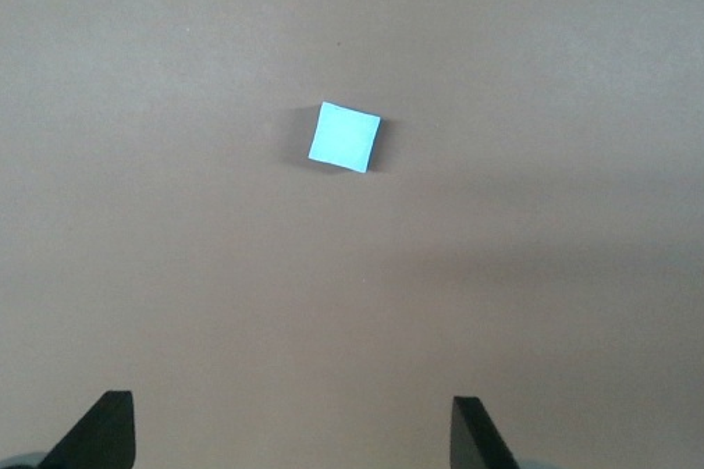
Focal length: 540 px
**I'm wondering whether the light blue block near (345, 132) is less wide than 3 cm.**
nope

